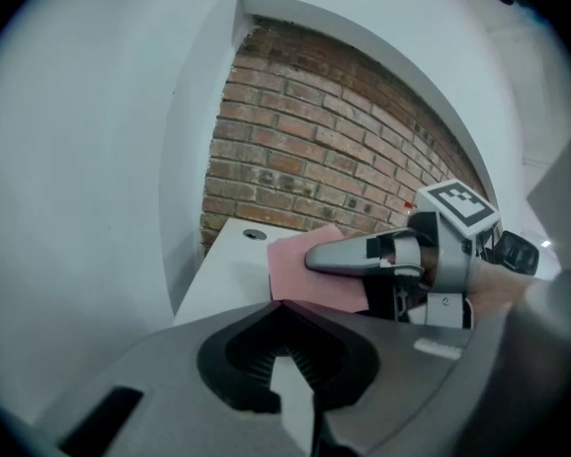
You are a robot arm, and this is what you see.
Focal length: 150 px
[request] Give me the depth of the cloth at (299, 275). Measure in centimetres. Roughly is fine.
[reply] Roughly 16 centimetres from the viewpoint.
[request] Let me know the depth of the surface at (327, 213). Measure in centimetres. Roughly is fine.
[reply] 53 centimetres, roughly.
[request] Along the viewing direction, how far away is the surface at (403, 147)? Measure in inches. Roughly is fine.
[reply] The surface at (403, 147) sits about 19 inches away.
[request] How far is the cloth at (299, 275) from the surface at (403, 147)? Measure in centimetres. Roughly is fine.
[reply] Approximately 68 centimetres.
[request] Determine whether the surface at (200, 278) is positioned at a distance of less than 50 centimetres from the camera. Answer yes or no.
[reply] Yes.
